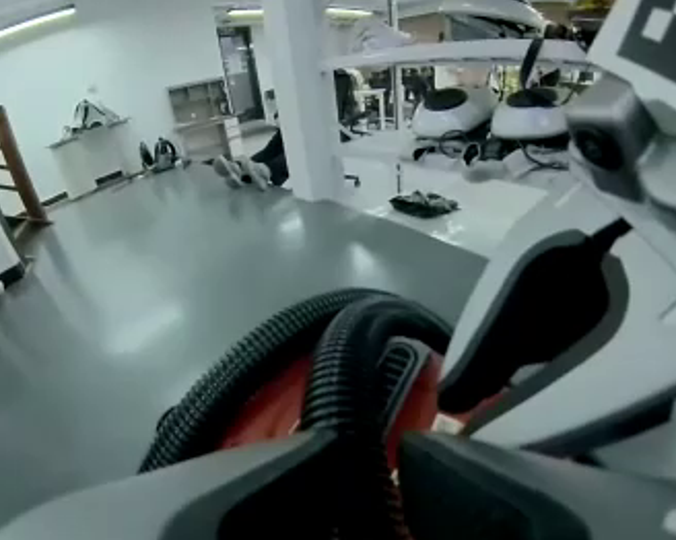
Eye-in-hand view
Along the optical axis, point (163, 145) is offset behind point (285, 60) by 2.3 m.
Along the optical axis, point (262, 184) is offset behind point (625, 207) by 2.1 m.
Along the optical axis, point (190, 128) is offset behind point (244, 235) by 2.8 m.
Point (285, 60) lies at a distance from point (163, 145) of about 3.1 m.
